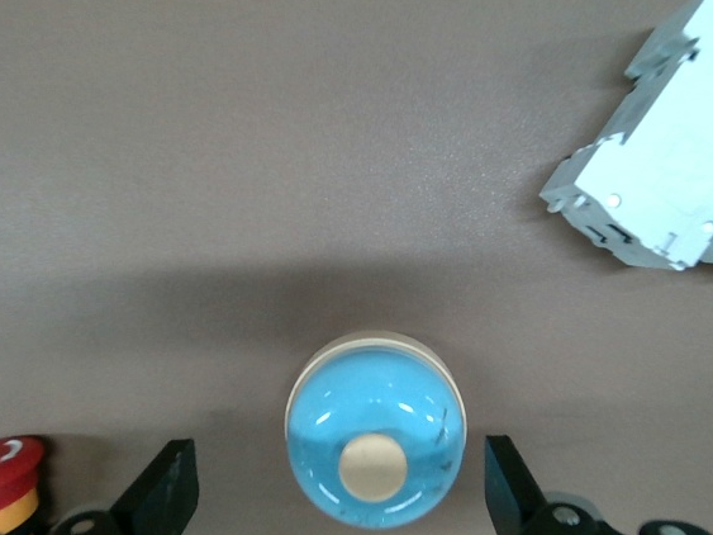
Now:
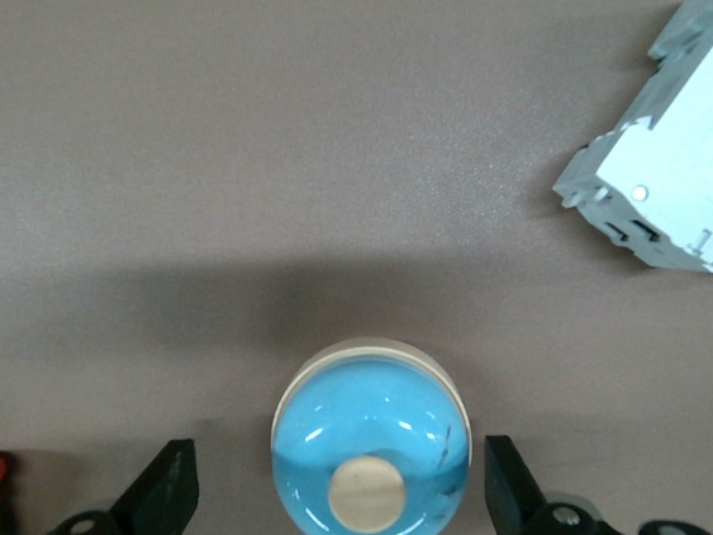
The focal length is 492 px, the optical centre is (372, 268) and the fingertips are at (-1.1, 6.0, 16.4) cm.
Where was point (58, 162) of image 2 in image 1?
[90, 171]
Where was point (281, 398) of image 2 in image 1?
[294, 385]
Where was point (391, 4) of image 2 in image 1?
[392, 28]
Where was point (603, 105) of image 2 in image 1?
[585, 120]
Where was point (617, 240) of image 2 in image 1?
[597, 241]
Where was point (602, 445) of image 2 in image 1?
[584, 428]
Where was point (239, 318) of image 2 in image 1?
[255, 314]
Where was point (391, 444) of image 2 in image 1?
[394, 424]
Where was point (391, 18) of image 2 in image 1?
[392, 40]
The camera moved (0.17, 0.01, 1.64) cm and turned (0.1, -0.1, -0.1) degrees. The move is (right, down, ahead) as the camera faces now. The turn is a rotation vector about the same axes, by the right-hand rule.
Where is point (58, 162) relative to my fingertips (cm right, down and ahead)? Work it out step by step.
Match in image 1: (90, 171)
Lens distortion: small
Corrected for the turn = (90, 171) rotated by (-0.1, 0.1, 0.1) degrees = (91, 171)
Disparity in x = 91 - 58 = 33 px
Pixels from centre = 91 - 372 = -281 px
Depth = (focal length * move right - pixels from centre * move ahead) / disparity = (492 * 0.17 - (-281) * 1.64) / 33 = (83.64 - (-460.84)) / 33 = 544.48 / 33 = 16.5 cm
Right of the camera: about -10.7 cm
Down from the camera: about -3.6 cm
From the fingertips = (right, down, depth) - fingertips = (-10.7, -3.6, 16.5) - (-1.1, 6.0, 16.4) = (-9.6, -9.6, 0.1) cm
Between the fingers? no
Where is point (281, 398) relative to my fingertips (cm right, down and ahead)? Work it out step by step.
Match in image 1: (294, 385)
Lens distortion: small
Corrected for the turn = (294, 385) rotated by (-0.1, 0.1, 0.1) degrees = (295, 386)
Disparity in x = 295 - 281 = 14 px
Pixels from centre = 295 - 372 = -77 px
Depth = (focal length * move right - pixels from centre * move ahead) / disparity = (492 * 0.17 - (-77) * 1.64) / 14 = (83.64 - (-126.28)) / 14 = 209.92 / 14 = 15.0 cm
Right of the camera = (x - centre x) * depth / focal length = (281 - 372) * 15.0 / 492 = -2.8 cm
Down from the camera = (y - centre y) * depth / focal length = (398 - 268) * 15.0 / 492 = 4.0 cm
From the fingertips = (right, down, depth) - fingertips = (-2.8, 4.0, 15.0) - (-1.1, 6.0, 16.4) = (-1.7, -2.0, -1.4) cm
Between the fingers? no
